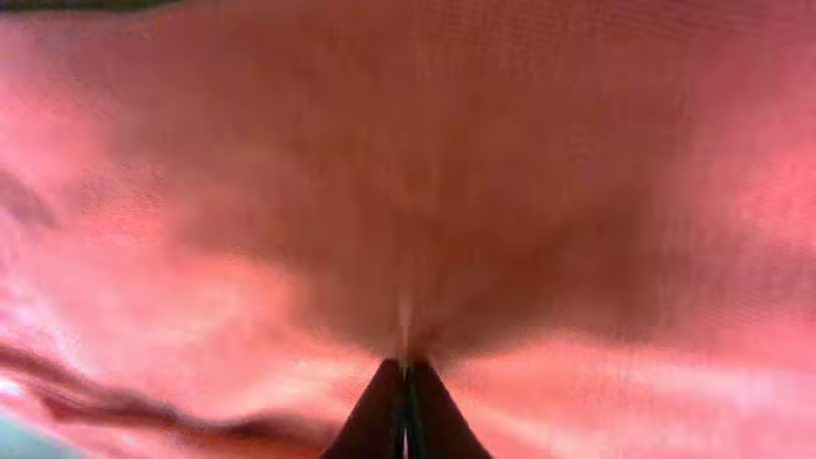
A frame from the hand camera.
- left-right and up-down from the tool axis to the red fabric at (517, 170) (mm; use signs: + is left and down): -20, -50
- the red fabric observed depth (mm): 73
